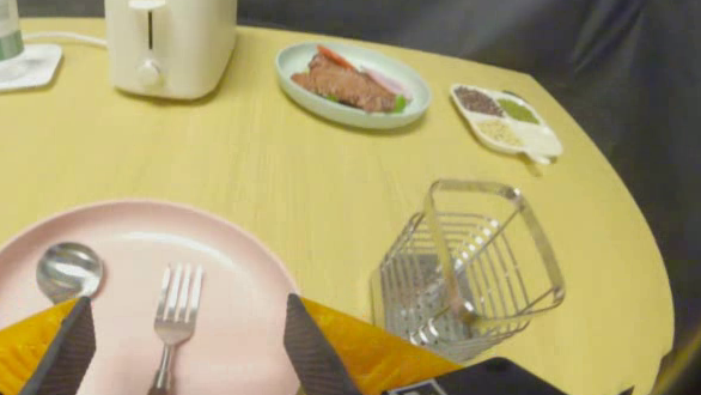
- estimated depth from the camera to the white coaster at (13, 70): 338 mm.
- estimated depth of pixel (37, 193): 249 mm.
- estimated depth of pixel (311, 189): 351 mm.
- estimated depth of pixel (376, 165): 402 mm.
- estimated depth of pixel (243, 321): 231 mm.
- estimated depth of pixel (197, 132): 366 mm.
